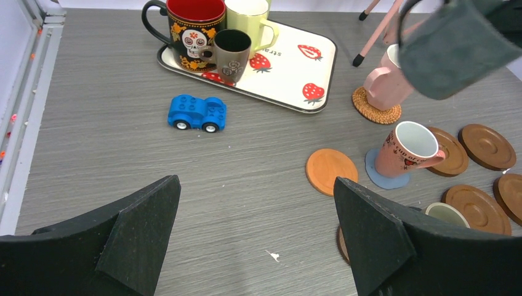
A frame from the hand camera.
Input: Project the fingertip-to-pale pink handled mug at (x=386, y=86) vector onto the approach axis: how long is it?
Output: 318 millimetres
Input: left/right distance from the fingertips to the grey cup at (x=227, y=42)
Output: left by 58 millimetres
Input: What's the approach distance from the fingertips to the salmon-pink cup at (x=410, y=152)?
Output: 161 millimetres
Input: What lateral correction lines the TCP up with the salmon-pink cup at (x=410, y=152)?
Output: right by 222 millimetres
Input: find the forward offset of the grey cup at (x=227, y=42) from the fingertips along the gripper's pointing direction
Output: 386 millimetres
